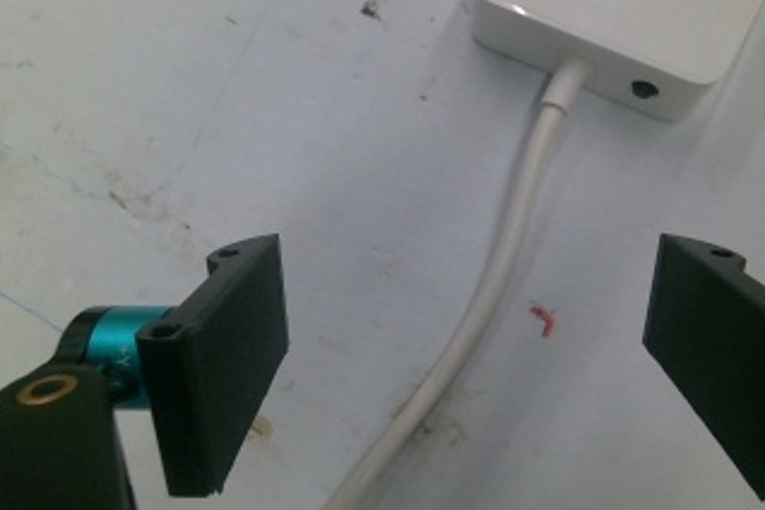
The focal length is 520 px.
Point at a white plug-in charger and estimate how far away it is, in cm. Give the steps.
Position in the image: (655, 27)
Edge pixels: (489, 46), (739, 46)
Size in pixels = 739 - 489 = 250 px
Actual size ≈ 8.0 cm
Distance = focal length * actual size / size in pixels = 520 * 8.0 / 250 = 16.6 cm
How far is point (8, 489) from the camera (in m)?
0.050
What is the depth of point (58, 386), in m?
0.066
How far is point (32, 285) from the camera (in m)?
0.211
